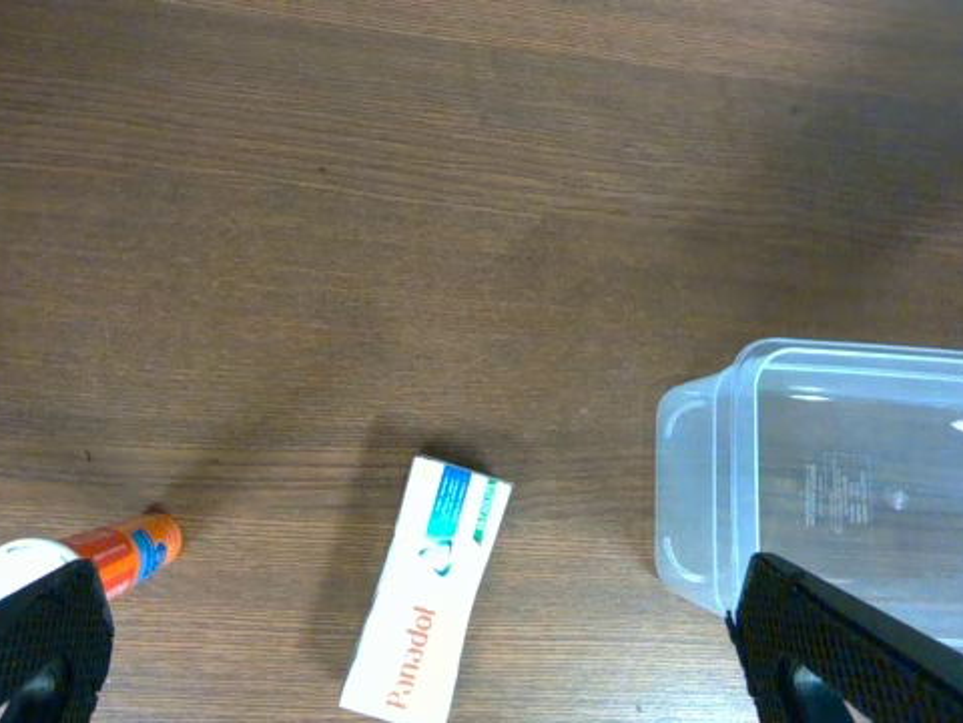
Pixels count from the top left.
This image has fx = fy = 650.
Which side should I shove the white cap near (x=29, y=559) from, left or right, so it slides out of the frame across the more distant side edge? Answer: left
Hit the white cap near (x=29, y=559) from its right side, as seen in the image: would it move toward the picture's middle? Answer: no
